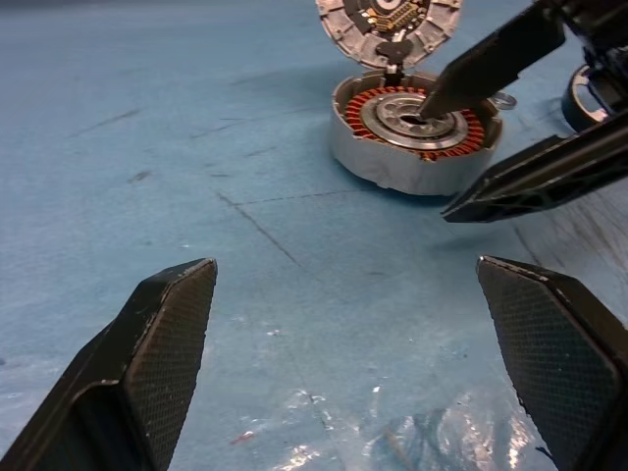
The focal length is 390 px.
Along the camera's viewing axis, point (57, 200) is 7.7 inches out.
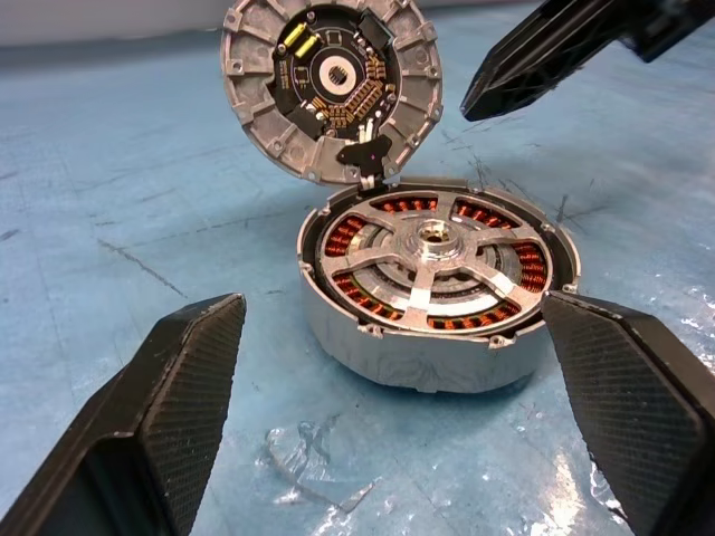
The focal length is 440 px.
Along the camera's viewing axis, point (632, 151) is 10.9 inches out.
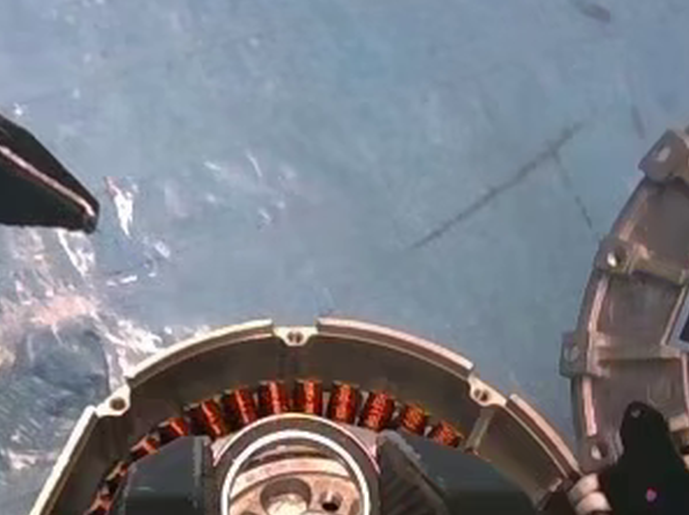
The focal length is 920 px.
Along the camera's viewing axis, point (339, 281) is 8.7 inches out.
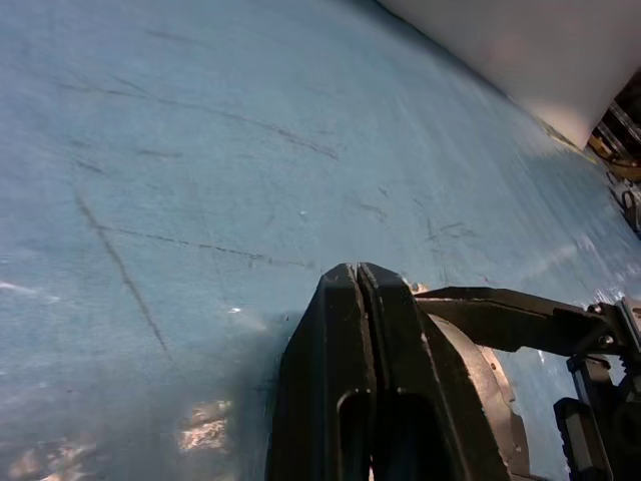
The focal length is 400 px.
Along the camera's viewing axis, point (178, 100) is 8.0 inches out.
